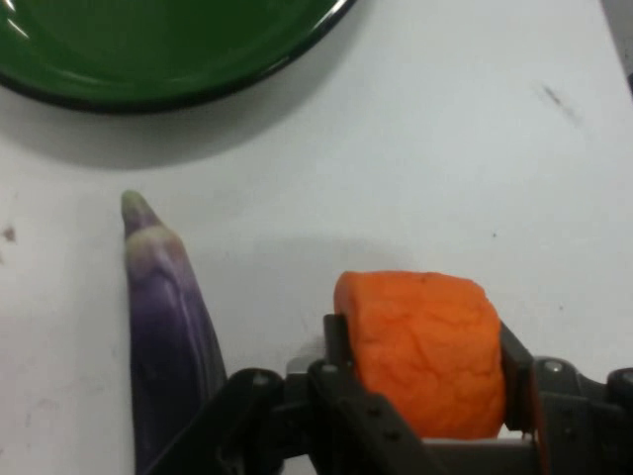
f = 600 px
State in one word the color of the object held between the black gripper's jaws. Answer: Orange
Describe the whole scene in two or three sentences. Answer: A black gripper holds a soft-looking orange block above a white, slightly marked surface. A purple eggplant lies to the left, and part of a glossy green dish with a dark rim shows at the top left.
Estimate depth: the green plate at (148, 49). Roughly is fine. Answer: Roughly 25cm.
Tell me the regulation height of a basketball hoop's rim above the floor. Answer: A regulation basketball rim is 10 feet above the floor.
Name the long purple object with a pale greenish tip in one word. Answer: Eggplant
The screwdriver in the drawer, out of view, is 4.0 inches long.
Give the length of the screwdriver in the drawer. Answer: 4.0 inches
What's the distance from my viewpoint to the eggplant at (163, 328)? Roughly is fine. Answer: Close to 21cm.
